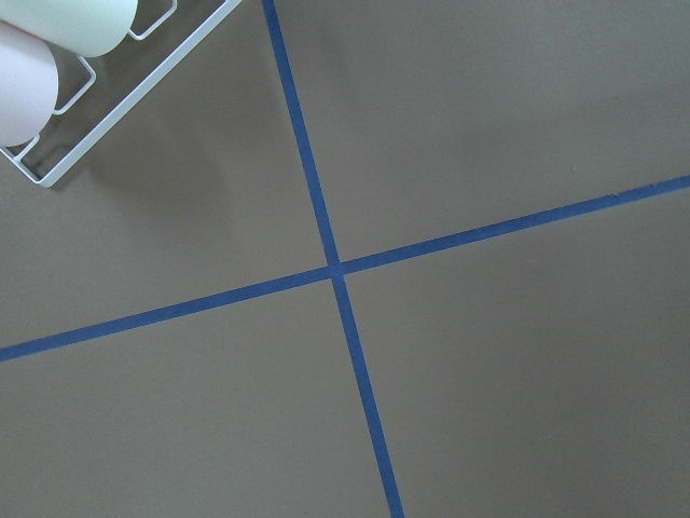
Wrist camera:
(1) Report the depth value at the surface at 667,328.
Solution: I'd estimate 0.388 meters.
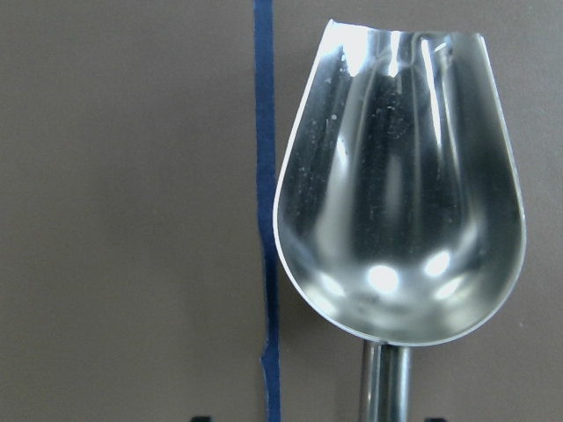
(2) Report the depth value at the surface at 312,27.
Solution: I'd estimate 0.209 meters.
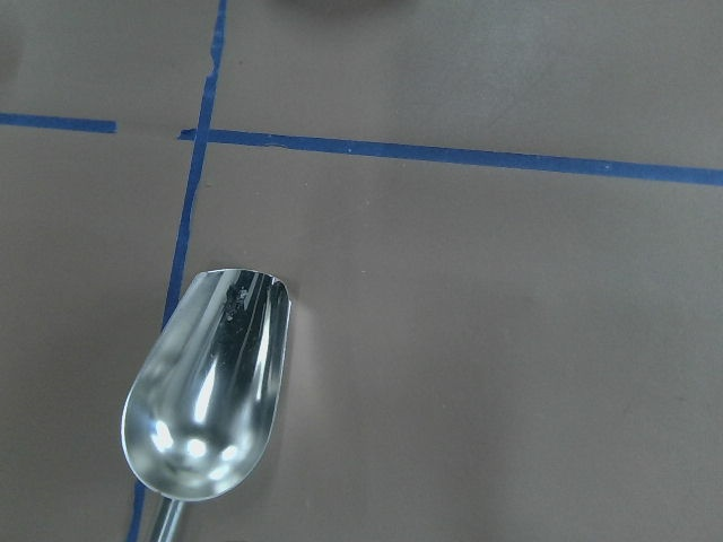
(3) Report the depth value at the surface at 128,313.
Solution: I'd estimate 0.388 meters.
